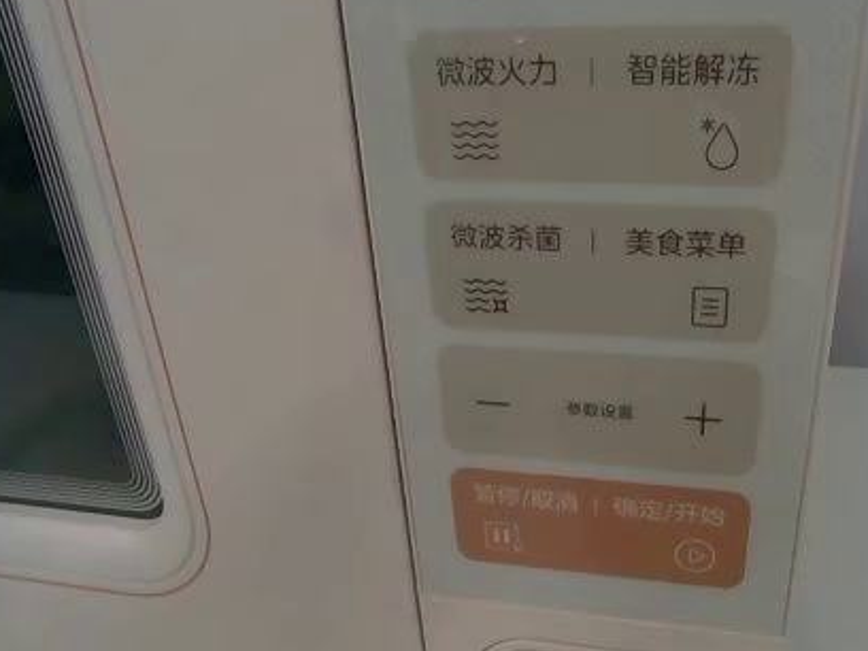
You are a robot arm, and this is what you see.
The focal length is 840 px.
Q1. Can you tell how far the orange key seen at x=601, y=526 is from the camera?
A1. 16.6 cm.

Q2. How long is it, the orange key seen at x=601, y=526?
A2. 5.8 cm.

